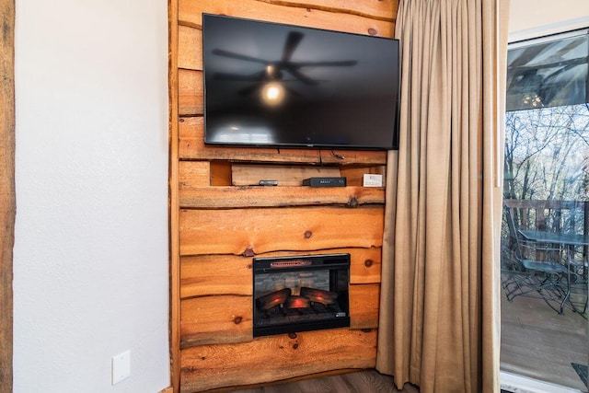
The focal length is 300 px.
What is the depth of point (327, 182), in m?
1.743
